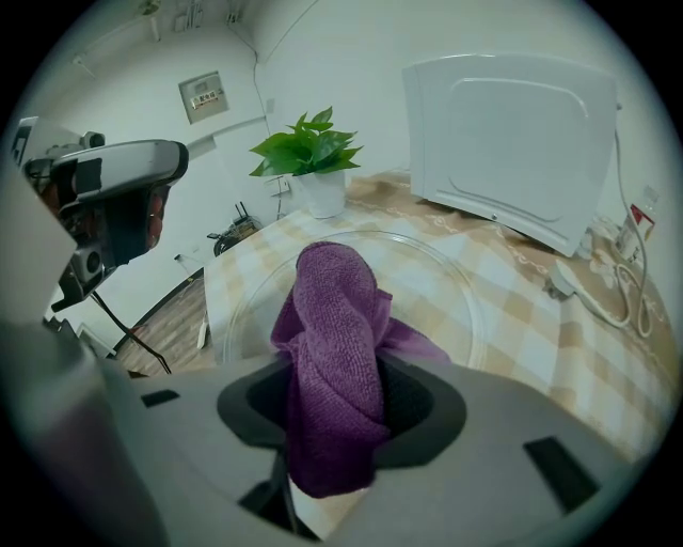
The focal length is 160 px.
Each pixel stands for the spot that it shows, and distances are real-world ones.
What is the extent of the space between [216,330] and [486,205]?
41.6cm

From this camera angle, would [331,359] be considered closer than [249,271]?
Yes

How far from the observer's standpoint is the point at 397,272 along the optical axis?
175 millimetres

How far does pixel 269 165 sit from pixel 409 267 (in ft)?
0.865

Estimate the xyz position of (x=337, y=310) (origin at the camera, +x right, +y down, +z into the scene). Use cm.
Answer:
(-0.2, 2.0, 8.0)

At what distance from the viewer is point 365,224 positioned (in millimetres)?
263

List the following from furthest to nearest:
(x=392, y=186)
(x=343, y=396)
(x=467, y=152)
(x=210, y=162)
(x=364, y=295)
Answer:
1. (x=210, y=162)
2. (x=392, y=186)
3. (x=467, y=152)
4. (x=364, y=295)
5. (x=343, y=396)

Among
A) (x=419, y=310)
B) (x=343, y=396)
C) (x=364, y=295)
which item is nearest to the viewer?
(x=343, y=396)

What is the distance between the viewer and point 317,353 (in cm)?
7.3

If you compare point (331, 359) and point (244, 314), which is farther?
point (244, 314)

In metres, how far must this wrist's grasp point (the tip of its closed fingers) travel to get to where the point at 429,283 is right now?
0.116

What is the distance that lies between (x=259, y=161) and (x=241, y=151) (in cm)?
25.9

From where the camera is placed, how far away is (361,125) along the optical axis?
2.908 feet

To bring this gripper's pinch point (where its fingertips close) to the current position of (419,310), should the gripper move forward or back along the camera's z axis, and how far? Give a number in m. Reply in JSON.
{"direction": "forward", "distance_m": 0.031}

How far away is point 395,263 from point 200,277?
252.4 cm

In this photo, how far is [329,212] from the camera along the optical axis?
0.319m

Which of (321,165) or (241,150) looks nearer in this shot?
(321,165)

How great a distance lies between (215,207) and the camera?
1599mm

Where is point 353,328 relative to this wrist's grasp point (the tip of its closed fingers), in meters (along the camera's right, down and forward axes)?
(0.013, -0.024, -0.030)

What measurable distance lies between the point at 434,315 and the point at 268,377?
136 millimetres

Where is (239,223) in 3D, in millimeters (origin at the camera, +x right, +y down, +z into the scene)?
(-1229, -572, 1730)

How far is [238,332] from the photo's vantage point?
0.158m

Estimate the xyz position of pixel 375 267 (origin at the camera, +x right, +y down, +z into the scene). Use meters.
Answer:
(0.041, -0.004, 0.189)

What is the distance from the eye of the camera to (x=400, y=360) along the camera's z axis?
0.254 ft

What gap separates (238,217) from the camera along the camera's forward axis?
180.7 cm

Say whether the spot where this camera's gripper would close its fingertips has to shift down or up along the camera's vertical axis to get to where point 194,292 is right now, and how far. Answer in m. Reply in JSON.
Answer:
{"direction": "down", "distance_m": 0.206}
